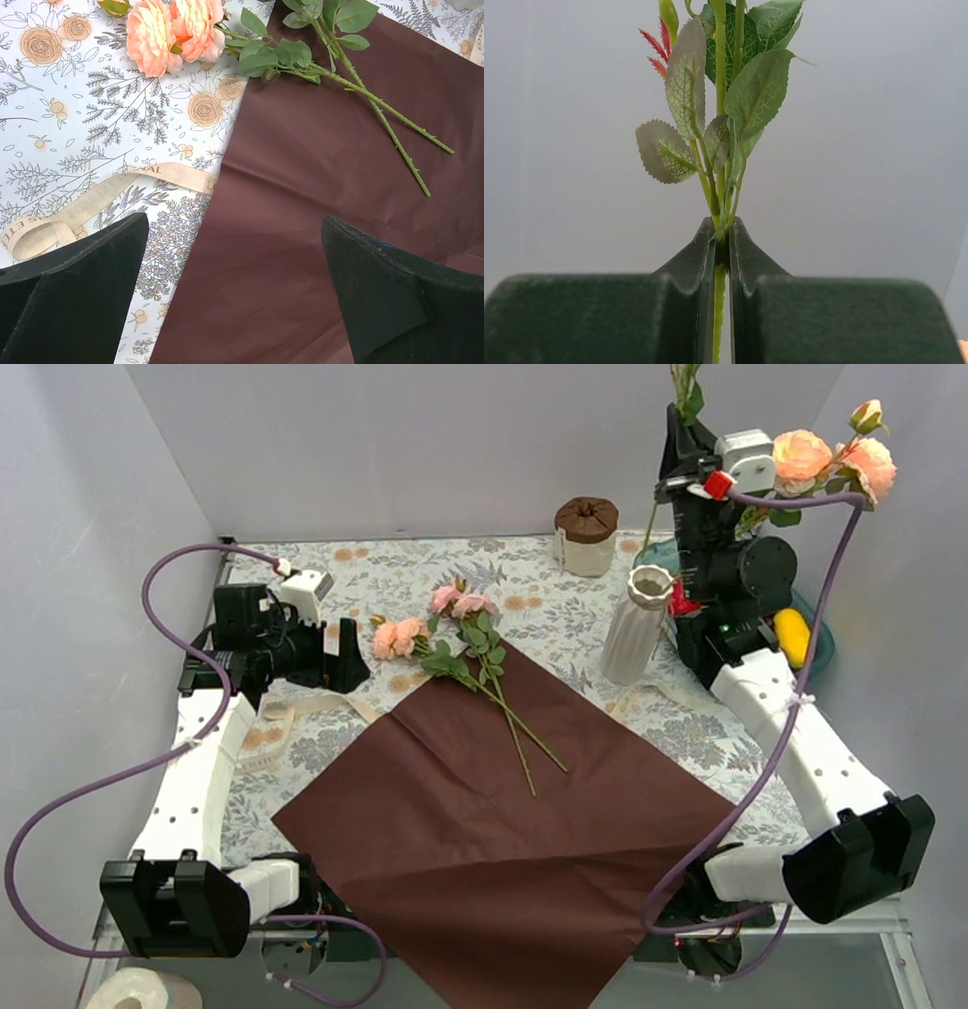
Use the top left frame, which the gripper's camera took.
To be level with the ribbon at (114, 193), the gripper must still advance twelve centimetres.
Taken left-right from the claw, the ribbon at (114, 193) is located thirteen centimetres to the left.
